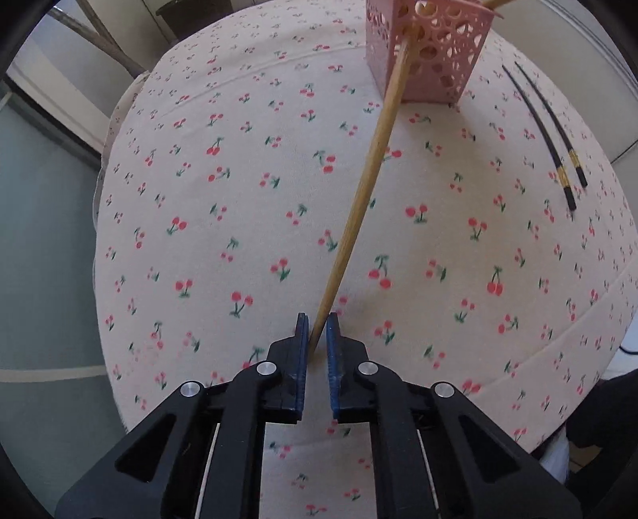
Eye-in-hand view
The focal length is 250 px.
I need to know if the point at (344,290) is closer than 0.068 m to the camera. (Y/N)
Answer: N
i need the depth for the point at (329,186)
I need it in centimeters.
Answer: Around 14.1 cm.
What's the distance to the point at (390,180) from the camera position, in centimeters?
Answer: Around 13.7 cm.
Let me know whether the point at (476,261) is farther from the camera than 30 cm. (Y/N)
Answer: N
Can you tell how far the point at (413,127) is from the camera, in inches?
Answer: 5.7 in from the camera.
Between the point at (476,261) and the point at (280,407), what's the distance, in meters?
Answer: Somewhere around 0.127 m.
